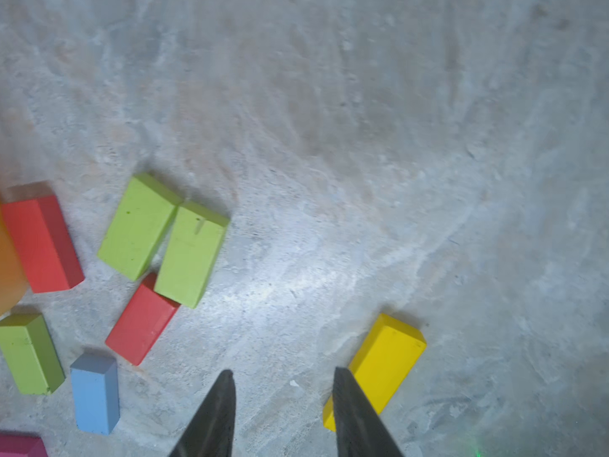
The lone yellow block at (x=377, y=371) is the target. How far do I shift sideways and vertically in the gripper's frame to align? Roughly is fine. Right by 6 cm and down by 8 cm
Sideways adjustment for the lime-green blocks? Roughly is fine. Left by 9 cm
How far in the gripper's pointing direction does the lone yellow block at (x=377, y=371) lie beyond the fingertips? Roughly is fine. 6 cm
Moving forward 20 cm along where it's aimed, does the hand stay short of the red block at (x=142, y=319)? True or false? False
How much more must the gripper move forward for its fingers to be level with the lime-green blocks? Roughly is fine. 9 cm
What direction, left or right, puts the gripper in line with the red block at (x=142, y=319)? Left
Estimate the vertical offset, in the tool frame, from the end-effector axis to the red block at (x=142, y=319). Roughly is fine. Down by 6 cm
